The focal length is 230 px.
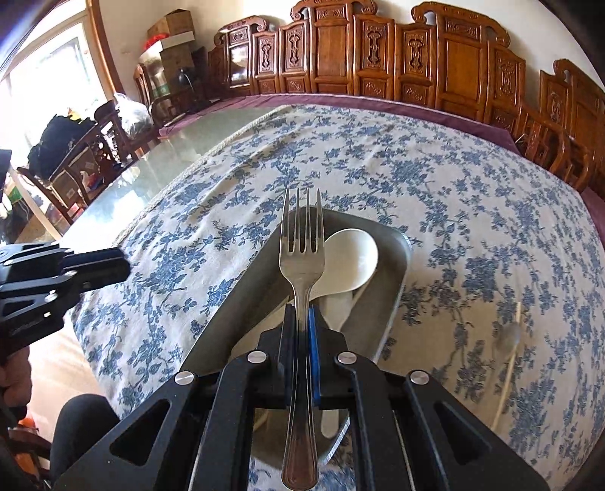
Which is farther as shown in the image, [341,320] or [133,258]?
[133,258]

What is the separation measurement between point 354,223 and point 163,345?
241 millimetres

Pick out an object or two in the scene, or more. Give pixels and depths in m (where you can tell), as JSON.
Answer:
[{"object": "steel fork", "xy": [302, 266], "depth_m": 0.140}, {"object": "white spoon", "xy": [355, 257], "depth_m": 0.187}, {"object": "grey metal tray", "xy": [404, 246], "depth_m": 0.190}, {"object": "pale spoon", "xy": [508, 335]}]

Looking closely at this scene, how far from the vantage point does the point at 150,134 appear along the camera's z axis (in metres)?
1.31

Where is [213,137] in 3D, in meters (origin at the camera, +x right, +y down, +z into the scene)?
(-0.246, -0.329, 0.559)

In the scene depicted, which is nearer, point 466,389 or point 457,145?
point 466,389

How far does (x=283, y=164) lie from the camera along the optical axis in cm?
38.4

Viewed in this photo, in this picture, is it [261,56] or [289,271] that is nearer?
[289,271]

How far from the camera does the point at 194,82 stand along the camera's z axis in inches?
49.08

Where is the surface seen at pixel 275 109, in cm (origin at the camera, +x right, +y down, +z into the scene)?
(-8.1, -45.2, 61.8)

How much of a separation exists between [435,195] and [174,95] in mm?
1821

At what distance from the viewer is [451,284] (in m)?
0.21

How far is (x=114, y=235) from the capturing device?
1.171ft

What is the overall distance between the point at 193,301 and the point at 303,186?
226mm

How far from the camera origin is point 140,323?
231 mm

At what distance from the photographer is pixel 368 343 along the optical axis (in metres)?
0.19

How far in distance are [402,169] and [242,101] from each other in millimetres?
1351

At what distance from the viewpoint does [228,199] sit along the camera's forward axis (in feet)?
1.16
